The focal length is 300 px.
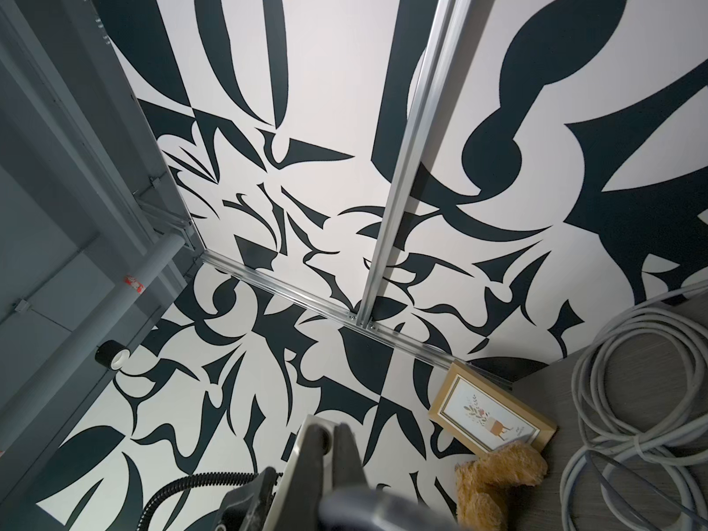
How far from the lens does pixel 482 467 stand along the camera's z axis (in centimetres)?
58.3

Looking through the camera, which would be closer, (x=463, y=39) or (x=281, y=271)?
(x=463, y=39)

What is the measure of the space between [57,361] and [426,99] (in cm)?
239.1

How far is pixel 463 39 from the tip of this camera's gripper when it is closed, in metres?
0.379

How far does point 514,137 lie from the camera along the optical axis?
0.381 m

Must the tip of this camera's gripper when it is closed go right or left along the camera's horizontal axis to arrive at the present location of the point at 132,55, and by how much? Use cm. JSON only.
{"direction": "left", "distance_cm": 36.0}

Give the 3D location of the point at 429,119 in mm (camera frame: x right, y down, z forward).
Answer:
(88, -162, 364)

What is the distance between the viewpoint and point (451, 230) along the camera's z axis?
1.698 ft

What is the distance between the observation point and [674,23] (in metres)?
0.276

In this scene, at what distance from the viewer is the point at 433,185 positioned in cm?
46.4

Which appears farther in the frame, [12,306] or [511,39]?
[12,306]

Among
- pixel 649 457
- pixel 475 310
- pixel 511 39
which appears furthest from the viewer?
pixel 475 310

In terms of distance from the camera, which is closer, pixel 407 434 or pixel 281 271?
pixel 407 434

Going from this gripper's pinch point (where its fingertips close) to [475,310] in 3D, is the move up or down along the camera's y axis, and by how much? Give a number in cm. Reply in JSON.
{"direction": "down", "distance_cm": 3.7}

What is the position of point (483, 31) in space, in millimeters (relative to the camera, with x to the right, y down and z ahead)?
(131, -222, 317)

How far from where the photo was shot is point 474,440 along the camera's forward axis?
2.105 ft

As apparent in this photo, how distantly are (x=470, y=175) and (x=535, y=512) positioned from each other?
1.780 ft

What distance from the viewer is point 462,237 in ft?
1.705

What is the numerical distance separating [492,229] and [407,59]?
0.268 meters

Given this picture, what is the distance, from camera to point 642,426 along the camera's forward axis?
16.36 inches

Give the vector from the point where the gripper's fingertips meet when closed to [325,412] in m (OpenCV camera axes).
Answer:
(-0.066, 0.286, 0.630)

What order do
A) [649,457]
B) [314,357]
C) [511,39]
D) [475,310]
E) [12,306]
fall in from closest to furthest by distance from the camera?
1. [511,39]
2. [649,457]
3. [475,310]
4. [314,357]
5. [12,306]

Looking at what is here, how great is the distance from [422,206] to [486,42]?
219 mm

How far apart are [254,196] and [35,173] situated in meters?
2.403

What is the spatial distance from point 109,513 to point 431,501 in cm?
67.4

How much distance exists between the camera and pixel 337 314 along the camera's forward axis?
2.760ft

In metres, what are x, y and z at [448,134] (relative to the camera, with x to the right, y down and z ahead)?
(0.122, -0.161, 0.403)
